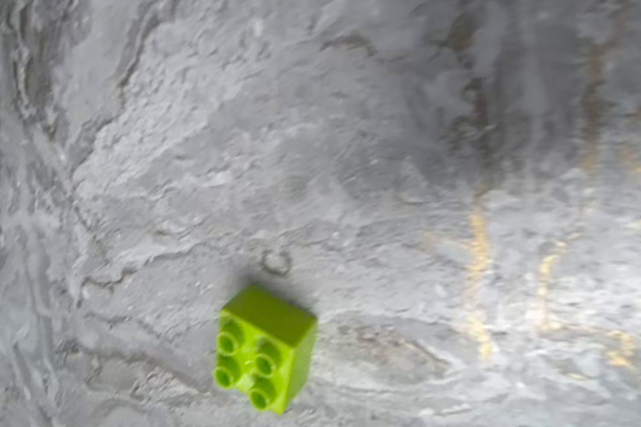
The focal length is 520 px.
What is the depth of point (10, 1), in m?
0.209
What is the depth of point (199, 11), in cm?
16.9
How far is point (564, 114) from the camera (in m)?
0.129
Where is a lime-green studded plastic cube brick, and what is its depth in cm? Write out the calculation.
Location: (267, 333)
Edge pixels: (240, 390), (286, 302)
Apparent span = √((286 − 240)² + (390 − 302)²) = 99 px
True span ≈ 3.5 cm
Depth = focal length × true span ÷ apparent span = 520 × 3.5 ÷ 99 = 18.4 cm
